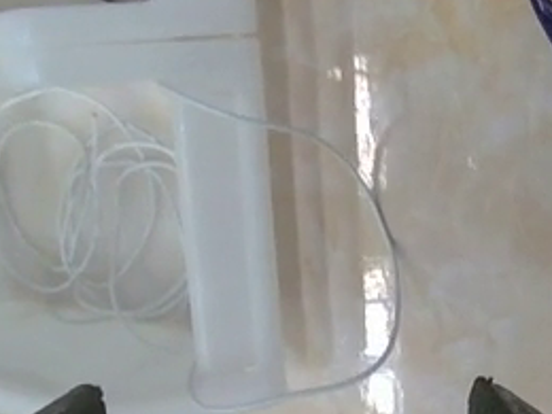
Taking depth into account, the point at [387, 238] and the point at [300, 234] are 3.5 centimeters apart.
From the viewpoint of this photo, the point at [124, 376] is 28.5 centimeters away.
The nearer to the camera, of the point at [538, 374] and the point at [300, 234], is the point at [538, 374].
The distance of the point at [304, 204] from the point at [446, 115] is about 6.2 centimeters.
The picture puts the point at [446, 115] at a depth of 25.4 centimeters.
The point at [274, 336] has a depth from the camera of 27.3 centimeters.
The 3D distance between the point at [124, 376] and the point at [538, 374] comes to 13.8 centimeters.
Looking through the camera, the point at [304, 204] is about 29.1 centimeters away.
